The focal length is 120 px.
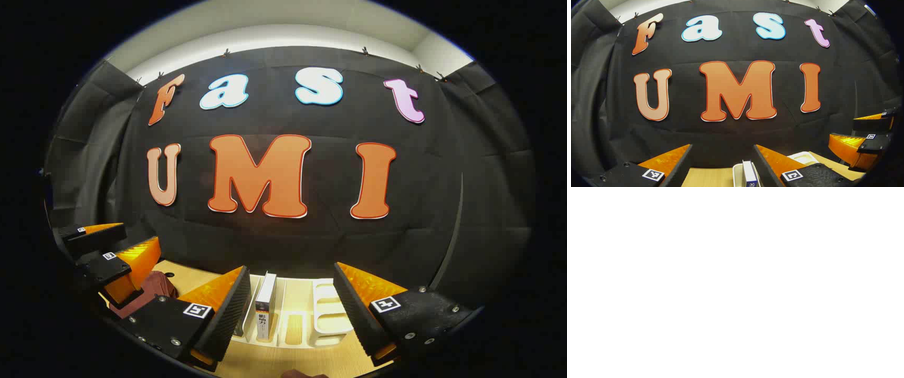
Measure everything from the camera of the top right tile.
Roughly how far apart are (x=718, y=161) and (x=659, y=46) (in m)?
0.835

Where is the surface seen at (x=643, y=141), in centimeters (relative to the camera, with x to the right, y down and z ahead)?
(-56.8, 34.9, 53.0)

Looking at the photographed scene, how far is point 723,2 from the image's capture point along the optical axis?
0.586 m

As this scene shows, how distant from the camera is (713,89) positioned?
0.560 metres

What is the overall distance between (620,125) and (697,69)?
70.1 centimetres

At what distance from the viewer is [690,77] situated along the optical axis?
0.554m

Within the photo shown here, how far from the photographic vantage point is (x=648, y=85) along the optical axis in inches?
21.00

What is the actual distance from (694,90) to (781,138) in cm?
55.9

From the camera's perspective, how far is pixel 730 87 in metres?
0.570

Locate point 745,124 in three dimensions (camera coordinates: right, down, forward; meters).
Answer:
(0.040, 0.177, 0.591)

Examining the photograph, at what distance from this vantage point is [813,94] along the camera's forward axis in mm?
569

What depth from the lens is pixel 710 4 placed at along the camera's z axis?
57.4cm

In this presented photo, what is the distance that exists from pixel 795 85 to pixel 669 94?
0.653 meters

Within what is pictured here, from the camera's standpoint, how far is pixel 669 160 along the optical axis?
86 mm

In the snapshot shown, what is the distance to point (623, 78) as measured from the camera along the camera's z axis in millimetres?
516

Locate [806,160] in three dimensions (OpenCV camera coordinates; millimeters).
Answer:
(339, 352, 419)

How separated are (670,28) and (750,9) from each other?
1.711ft

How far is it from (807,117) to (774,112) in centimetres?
20.5
